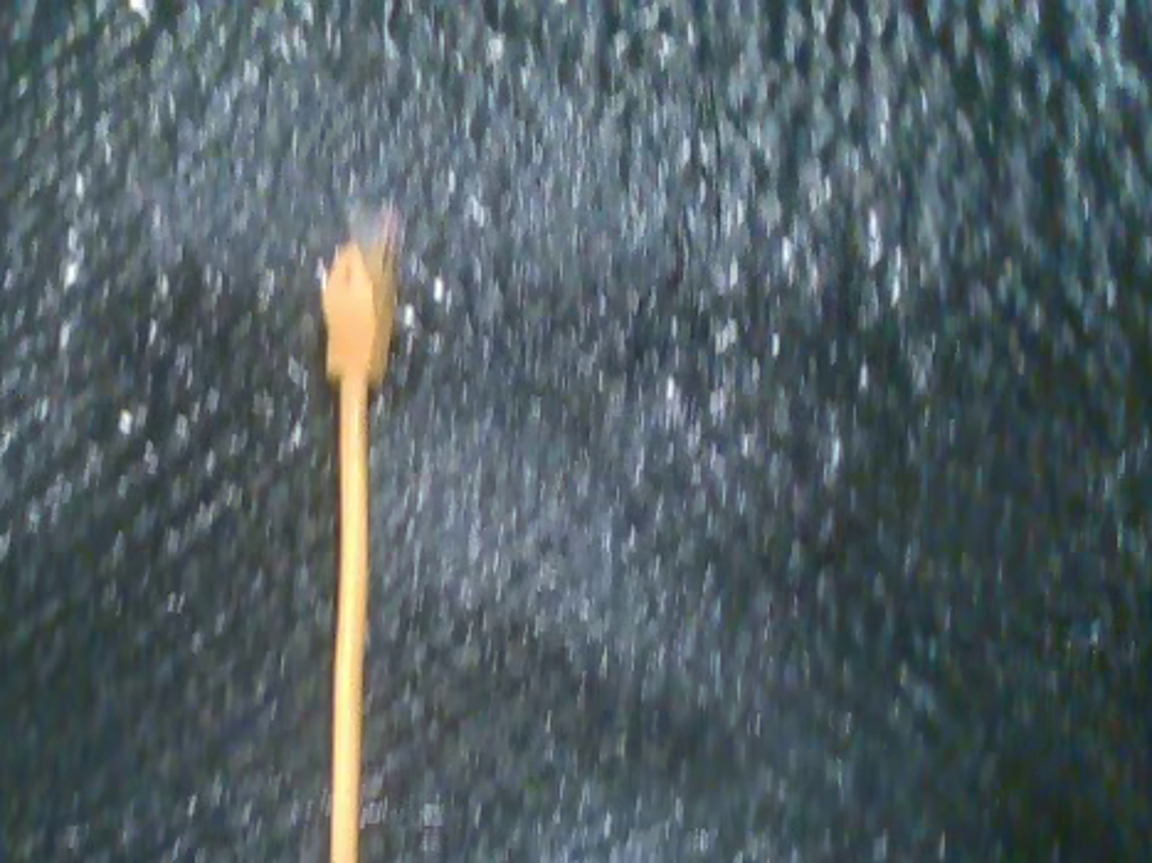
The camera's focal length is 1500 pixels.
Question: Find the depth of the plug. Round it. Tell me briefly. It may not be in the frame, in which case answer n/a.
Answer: 0.34 m.

